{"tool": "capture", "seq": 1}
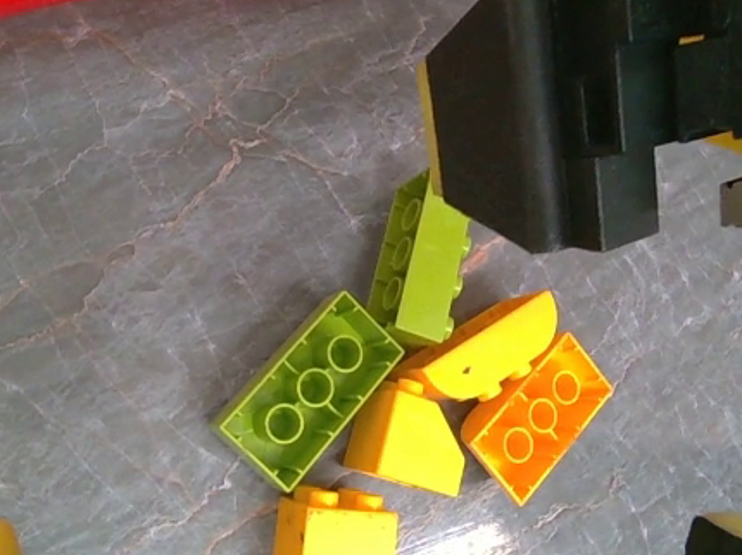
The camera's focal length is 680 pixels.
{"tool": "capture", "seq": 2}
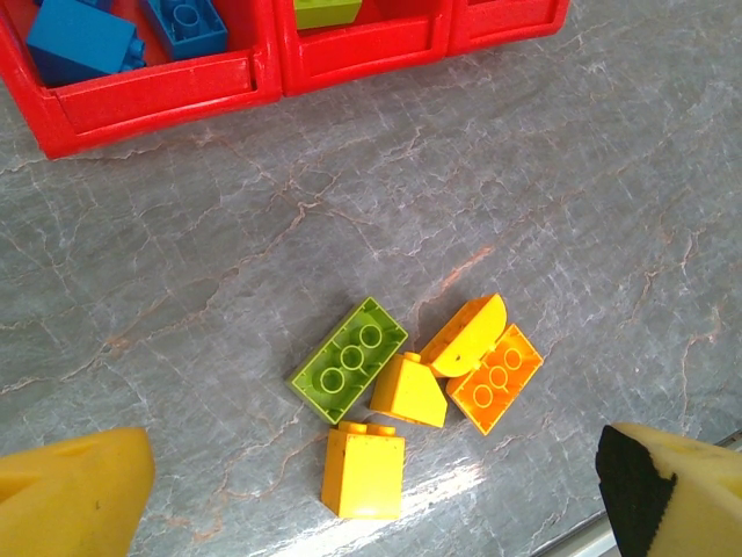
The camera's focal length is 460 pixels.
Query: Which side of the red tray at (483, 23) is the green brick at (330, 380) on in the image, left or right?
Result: left
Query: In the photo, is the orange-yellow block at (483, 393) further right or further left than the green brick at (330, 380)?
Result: right
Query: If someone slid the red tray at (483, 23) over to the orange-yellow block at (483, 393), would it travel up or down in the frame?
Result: down
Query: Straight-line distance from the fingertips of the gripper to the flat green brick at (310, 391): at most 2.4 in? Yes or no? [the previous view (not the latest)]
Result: no
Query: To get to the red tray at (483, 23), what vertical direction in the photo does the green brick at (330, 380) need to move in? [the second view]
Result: up
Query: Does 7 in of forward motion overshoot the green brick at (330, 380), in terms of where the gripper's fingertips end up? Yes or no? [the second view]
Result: yes
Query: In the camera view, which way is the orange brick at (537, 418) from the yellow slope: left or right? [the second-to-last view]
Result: right
